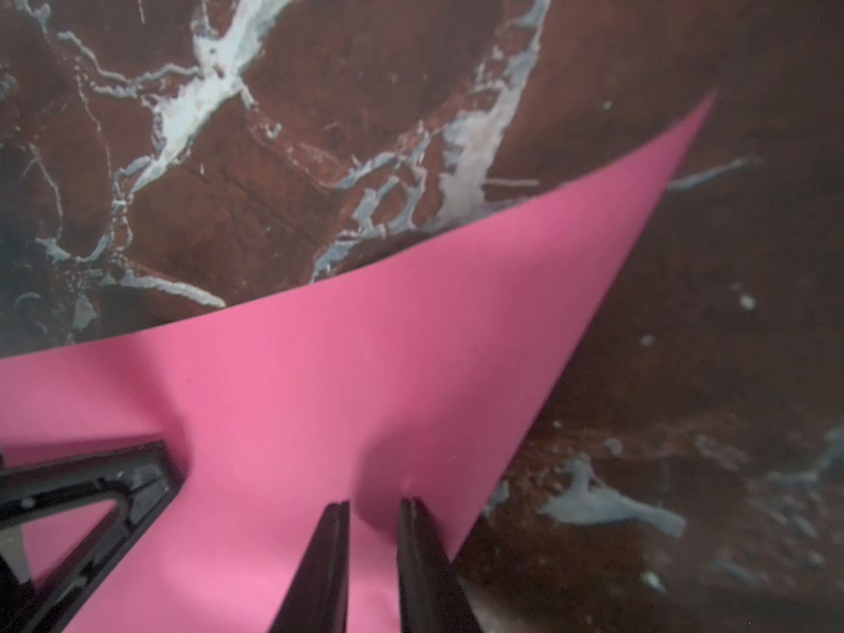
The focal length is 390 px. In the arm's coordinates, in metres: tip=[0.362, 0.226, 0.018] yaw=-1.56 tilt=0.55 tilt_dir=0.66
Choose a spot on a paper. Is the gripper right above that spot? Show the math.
Paper: pixel (364, 386)
Where the gripper would land: (379, 514)
Error right in the picture ≈ -0.004 m
Error up in the picture ≈ 0.030 m
Picture right, in the arm's axes = (cos(yaw), sin(yaw)) = (cos(-1.56), sin(-1.56)) = (0.011, -1.000)
Picture up, in the arm's axes = (-sin(yaw), cos(yaw)) = (1.000, 0.011)
Move = error right · picture right + error up · picture up = -0.004 · (0.011, -1.000) + 0.030 · (1.000, 0.011) = (0.030, 0.004) m
New position = tip + move = (0.362, 0.226) + (0.030, 0.004) = (0.392, 0.230) m
Length of the move = √(0.030² + 0.004²) = 0.030 m
Lined up (within 0.02 m)? 0.030 ≥ 0.02, so no
